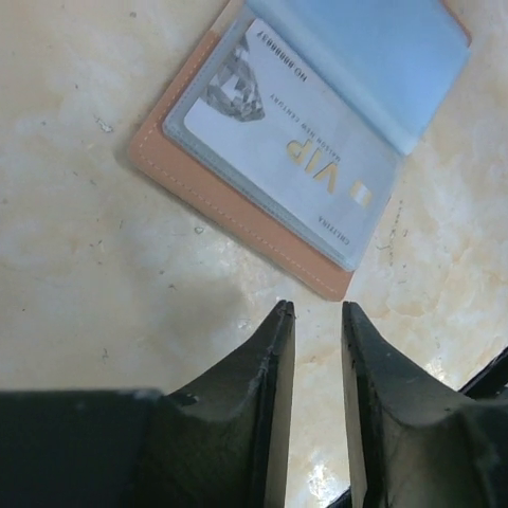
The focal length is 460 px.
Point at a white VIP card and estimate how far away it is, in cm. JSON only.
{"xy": [298, 153], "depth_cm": 17.8}
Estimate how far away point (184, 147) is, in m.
0.16
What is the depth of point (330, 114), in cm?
18.6
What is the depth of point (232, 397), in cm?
7.5
